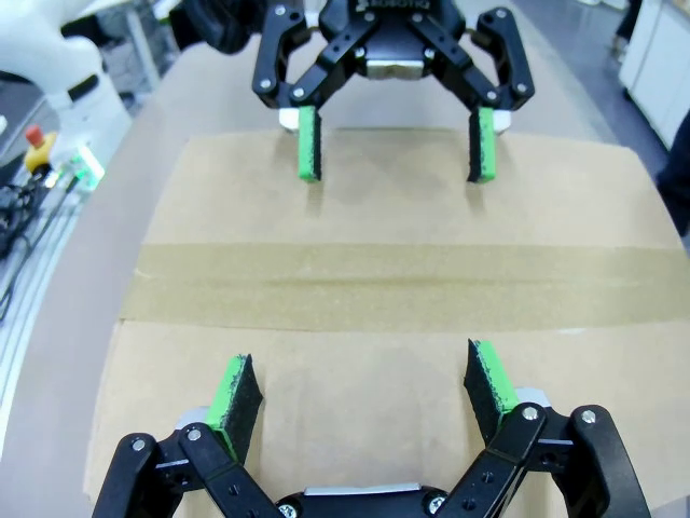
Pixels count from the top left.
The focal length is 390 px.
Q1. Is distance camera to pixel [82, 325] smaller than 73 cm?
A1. yes

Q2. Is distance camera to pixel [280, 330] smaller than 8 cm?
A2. no

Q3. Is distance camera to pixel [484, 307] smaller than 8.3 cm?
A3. no

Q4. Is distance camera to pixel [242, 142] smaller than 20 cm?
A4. no

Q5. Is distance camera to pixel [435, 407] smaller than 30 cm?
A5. yes

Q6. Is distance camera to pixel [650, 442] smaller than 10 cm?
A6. no

